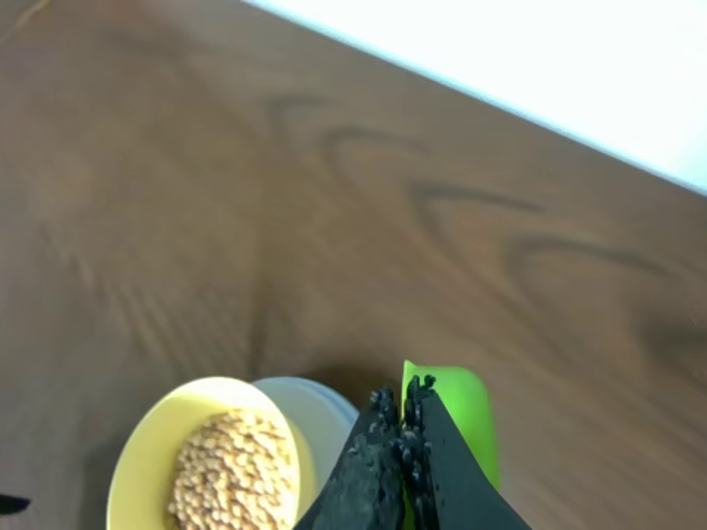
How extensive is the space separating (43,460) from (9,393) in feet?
0.273

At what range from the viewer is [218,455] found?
0.301 meters

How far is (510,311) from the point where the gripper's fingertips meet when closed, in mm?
251

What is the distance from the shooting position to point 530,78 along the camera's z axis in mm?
345

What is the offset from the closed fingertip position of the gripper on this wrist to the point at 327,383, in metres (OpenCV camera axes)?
(-0.025, 0.052, 0.256)

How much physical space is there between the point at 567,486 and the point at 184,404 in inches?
9.25

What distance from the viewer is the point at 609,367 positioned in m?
0.289

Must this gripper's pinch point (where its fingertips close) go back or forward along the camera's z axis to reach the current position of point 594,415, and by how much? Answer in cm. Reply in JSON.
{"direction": "forward", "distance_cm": 18.7}

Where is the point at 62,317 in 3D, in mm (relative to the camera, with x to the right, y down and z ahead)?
(-274, 49, 471)

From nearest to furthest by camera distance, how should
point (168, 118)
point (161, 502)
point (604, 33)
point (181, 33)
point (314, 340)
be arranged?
point (604, 33) → point (161, 502) → point (314, 340) → point (168, 118) → point (181, 33)

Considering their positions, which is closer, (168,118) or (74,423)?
(74,423)

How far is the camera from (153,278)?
45.0cm

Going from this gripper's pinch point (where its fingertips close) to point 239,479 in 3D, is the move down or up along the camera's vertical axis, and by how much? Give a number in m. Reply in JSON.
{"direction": "down", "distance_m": 0.093}

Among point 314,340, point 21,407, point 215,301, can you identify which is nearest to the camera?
point 314,340

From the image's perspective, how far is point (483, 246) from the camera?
1.148 ft

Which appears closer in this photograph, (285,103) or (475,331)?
(475,331)

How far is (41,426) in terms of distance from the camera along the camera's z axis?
428 mm

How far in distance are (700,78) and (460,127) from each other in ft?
0.605

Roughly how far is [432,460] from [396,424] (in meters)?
0.017

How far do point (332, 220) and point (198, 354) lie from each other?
15.5 centimetres

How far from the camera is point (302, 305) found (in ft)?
1.260

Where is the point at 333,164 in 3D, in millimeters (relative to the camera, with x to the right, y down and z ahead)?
(-17, -90, 431)

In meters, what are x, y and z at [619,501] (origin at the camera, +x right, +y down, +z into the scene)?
(0.152, 0.135, 0.260)

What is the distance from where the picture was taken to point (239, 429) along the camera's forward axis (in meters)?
0.304

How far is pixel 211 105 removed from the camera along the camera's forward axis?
52.2 centimetres

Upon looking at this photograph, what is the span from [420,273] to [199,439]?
18.8 cm

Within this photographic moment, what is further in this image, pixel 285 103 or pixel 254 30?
pixel 254 30
